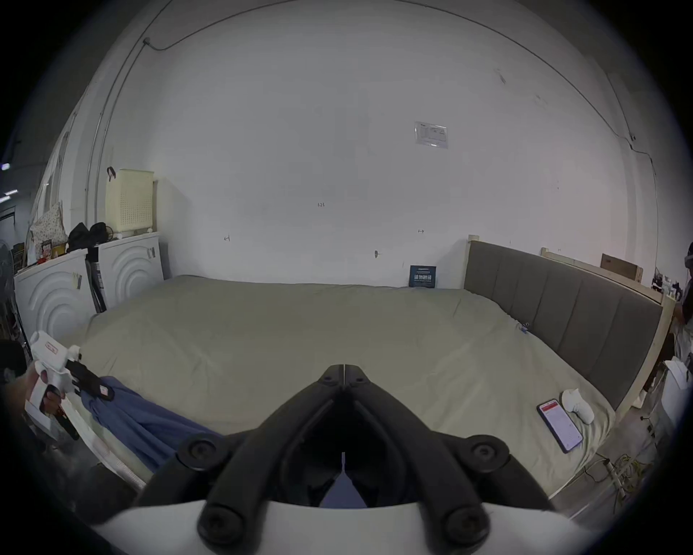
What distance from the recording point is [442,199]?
111.8cm

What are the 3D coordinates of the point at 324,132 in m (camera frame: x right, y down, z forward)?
(-0.134, -0.872, 1.025)

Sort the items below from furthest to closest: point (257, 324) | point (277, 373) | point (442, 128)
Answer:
point (442, 128) > point (257, 324) > point (277, 373)

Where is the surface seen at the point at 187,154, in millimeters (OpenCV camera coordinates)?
(-1188, -921, 1033)

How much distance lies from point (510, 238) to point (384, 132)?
1.132 m

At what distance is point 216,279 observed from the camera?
118.9cm

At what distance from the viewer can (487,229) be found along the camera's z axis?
3.780 feet

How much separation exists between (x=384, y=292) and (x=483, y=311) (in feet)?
1.674

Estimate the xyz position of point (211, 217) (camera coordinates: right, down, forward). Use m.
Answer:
(-0.921, -0.412, 1.162)

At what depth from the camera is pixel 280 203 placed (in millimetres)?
1144

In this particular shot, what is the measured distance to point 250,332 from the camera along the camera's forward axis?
2.045 ft

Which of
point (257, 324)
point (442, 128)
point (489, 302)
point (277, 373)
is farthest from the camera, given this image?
point (442, 128)

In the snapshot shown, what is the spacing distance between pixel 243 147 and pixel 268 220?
537mm

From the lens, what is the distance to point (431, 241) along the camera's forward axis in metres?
1.190

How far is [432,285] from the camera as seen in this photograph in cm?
125.8

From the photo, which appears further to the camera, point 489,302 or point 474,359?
point 489,302

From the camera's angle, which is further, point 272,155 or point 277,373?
point 272,155

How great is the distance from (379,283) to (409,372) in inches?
32.07

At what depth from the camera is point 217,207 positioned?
1.146 metres

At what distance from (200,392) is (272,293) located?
2.245 ft

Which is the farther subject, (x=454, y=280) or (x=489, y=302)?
(x=454, y=280)

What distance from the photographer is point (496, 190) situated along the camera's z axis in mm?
1077

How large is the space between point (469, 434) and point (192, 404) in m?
0.582
